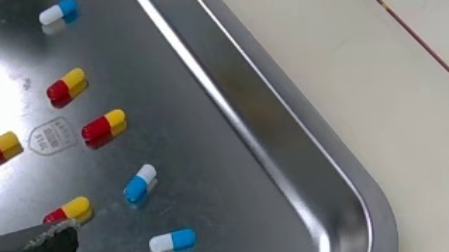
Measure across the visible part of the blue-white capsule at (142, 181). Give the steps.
True size ≈ 2.0 cm
Endpoints: (127, 200), (154, 169)
Size in pixels = sqrt((154 - 127)^2 + (200 - 169)^2) = 41 px
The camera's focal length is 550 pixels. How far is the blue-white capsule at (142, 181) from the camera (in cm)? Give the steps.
Distance = focal length * true size / size in pixels = 550 * 2.0 / 41 = 26.8 cm
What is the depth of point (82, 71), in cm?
29.1
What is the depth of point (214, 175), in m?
0.270
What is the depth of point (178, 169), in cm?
27.0
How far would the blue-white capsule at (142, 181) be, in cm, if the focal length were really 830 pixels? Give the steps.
Distance = focal length * true size / size in pixels = 830 * 2.0 / 41 = 40.5 cm
